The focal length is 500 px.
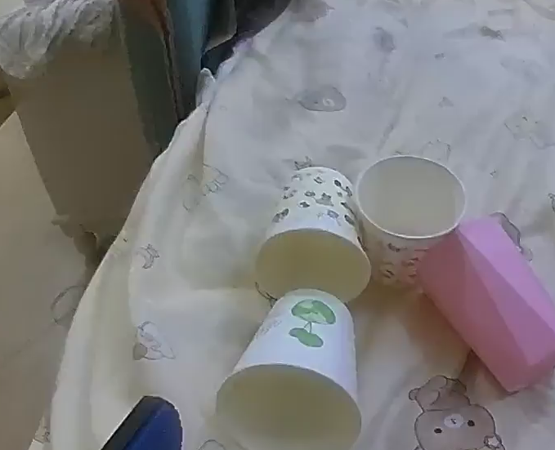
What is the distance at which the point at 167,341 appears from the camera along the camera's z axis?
273 millimetres

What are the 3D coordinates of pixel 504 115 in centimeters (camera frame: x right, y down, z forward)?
(23.8, -12.2, 49.1)

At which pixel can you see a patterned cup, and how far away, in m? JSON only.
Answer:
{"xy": [315, 235], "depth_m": 0.292}

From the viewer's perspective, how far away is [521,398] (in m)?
0.26

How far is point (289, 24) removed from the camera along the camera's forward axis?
66.6 cm

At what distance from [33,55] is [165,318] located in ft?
2.07

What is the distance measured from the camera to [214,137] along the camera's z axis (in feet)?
1.35

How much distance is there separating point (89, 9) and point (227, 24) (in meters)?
0.26

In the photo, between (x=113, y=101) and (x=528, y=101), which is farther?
(x=113, y=101)

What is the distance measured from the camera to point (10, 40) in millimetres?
714

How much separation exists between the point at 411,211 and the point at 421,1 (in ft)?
1.96

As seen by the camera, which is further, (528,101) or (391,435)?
(528,101)

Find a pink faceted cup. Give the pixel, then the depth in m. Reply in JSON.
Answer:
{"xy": [495, 305], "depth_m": 0.259}

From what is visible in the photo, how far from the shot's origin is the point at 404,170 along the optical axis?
0.32 meters

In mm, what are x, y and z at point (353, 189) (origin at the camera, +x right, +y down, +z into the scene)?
(47, -22, 309)

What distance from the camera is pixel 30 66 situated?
28.31 inches

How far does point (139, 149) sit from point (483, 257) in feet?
2.33

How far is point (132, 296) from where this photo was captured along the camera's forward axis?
28.9cm
